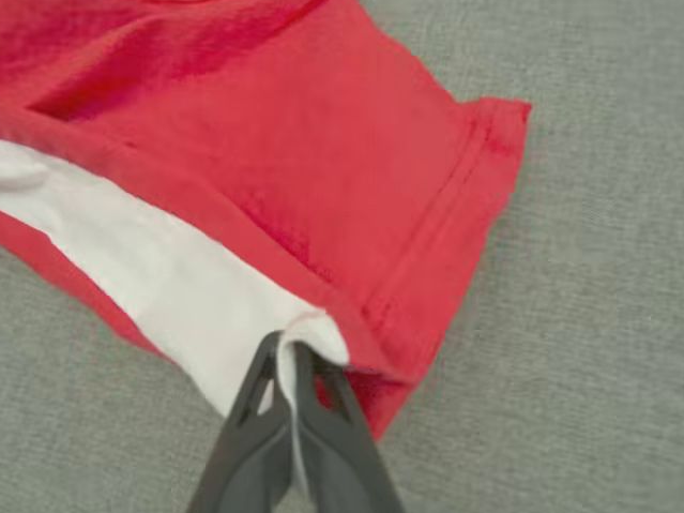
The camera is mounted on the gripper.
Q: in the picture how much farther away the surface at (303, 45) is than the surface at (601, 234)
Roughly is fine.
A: 0.04 meters
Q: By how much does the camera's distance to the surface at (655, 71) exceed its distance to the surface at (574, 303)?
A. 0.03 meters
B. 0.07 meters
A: A
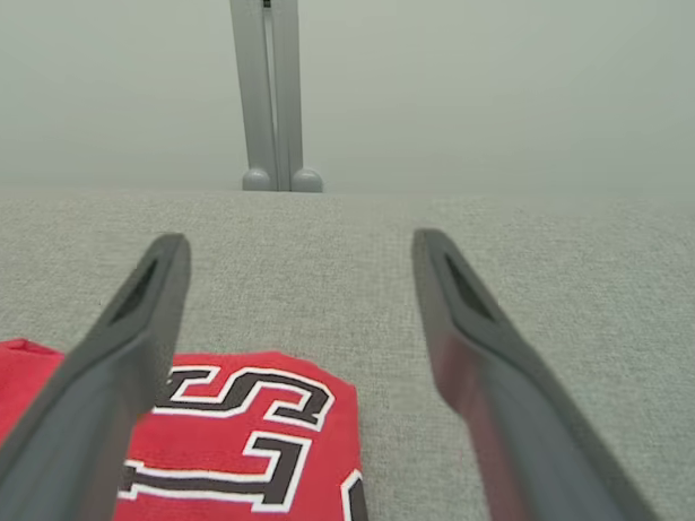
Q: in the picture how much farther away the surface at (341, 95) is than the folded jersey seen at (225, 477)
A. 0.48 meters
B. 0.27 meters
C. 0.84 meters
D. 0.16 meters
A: A
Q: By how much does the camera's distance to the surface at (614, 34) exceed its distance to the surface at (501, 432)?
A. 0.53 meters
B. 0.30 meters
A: A
